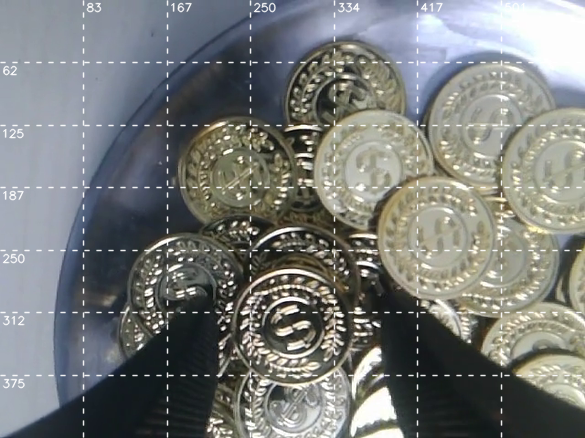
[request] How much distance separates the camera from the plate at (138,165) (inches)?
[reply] 5.0 inches or so.
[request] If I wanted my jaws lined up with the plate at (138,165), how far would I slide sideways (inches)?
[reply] Looks like 1.8 inches left.
